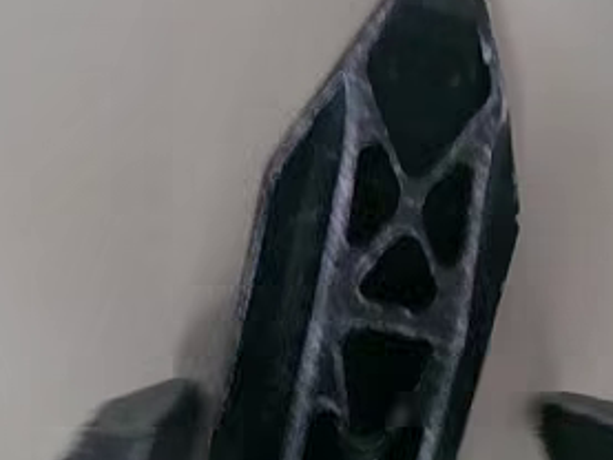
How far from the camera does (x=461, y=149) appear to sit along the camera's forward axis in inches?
3.29

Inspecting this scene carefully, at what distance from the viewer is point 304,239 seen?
83mm

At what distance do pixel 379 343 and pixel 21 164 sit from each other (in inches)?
1.77

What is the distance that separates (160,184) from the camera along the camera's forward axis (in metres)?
0.098

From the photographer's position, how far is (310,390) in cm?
8.3

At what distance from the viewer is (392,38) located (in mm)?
84

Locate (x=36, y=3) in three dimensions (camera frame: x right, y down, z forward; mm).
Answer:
(-29, -24, 95)

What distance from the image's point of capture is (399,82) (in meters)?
0.083

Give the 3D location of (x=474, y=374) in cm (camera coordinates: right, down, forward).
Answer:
(1.7, 1.5, 8.5)

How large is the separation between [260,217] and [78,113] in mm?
24

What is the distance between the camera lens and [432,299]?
0.275 ft

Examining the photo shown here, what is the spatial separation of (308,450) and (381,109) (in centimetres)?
3.4

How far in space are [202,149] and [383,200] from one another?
2.5 cm

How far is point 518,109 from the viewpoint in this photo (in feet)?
0.320

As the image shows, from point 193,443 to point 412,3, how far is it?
0.164ft

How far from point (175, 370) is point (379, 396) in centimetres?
2.8

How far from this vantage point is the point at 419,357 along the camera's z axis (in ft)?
0.275

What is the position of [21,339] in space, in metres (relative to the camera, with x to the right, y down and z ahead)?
(-0.033, 0.013, 0.099)
